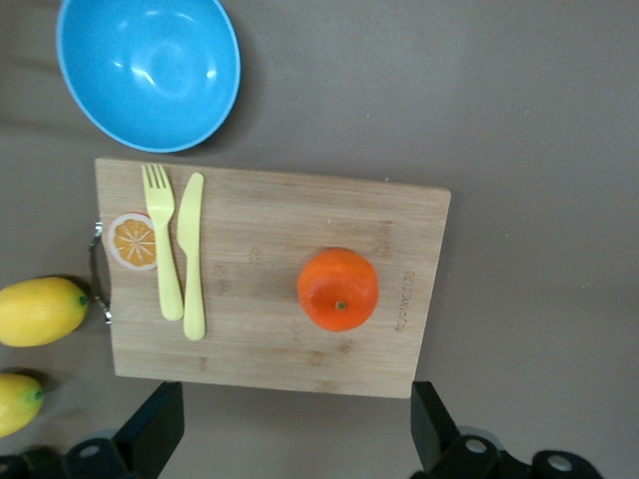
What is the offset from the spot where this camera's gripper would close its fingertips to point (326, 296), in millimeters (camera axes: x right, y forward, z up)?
(14, 170, 17)

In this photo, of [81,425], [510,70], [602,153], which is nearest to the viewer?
[510,70]

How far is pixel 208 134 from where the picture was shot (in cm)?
31.1

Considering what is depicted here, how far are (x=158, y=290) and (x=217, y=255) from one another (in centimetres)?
7.4

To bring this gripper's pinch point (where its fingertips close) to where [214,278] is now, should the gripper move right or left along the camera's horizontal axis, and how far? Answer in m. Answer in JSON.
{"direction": "left", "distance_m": 0.099}

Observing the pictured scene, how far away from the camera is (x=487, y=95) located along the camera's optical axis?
1.151 ft

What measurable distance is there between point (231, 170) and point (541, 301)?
1.152 feet

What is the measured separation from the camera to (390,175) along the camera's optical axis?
0.372m

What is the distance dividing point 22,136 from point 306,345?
1.121ft

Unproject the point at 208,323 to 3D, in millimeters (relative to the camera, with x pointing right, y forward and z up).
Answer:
(-121, 407, -84)

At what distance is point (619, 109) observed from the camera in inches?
13.97

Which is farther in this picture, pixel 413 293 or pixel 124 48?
pixel 413 293

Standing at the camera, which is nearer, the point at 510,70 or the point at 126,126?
the point at 126,126

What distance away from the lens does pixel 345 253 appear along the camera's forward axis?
354mm

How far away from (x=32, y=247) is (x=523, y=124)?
500 millimetres

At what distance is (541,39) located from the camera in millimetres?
337

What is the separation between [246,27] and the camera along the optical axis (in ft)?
1.094

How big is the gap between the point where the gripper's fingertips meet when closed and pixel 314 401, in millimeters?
314

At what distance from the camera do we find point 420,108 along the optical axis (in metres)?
0.354

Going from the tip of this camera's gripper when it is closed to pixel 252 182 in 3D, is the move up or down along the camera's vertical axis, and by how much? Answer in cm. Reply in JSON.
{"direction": "up", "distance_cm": 12.0}

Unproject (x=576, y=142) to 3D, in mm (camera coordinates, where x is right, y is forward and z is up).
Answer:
(241, 364, 96)

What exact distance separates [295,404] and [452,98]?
0.371m

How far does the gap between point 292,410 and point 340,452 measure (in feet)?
0.286

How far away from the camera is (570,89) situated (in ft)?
1.146

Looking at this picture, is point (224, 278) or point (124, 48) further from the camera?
point (224, 278)

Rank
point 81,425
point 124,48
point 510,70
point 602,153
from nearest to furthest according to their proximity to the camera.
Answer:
point 124,48
point 510,70
point 602,153
point 81,425

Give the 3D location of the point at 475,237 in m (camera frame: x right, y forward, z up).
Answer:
(0.155, 0.392, 0.007)
